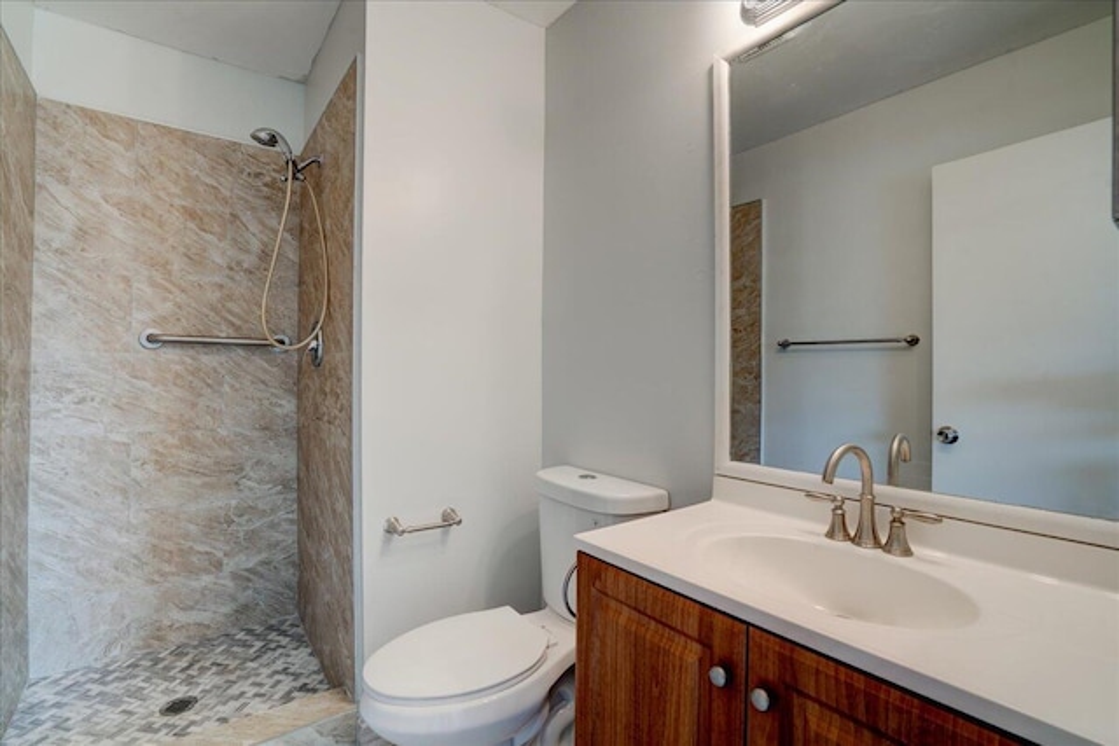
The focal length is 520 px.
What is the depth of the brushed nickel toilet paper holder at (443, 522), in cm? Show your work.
Endpoints: (384, 528), (461, 516)
Real size: about 25.0 cm
Apparent size = sqrt((461 - 384)^2 + (528 - 516)^2) = 78 px
Depth = focal length * real size / apparent size = 520 * 25.0 / 78 = 166.7 cm
